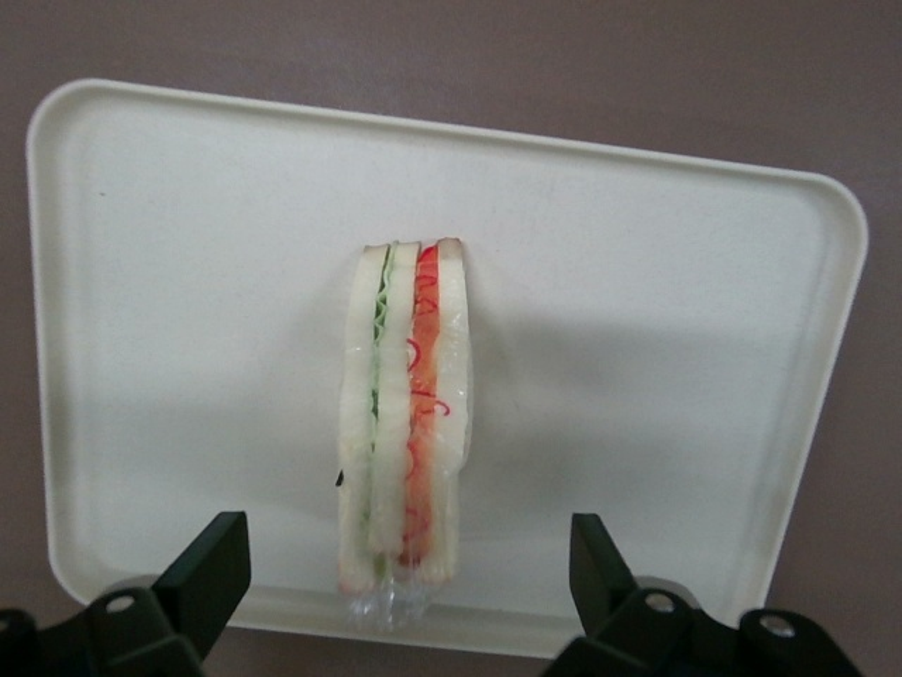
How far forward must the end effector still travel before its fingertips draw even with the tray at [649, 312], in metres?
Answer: 0.107 metres
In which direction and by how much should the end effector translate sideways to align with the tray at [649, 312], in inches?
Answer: 4.2 inches to the right
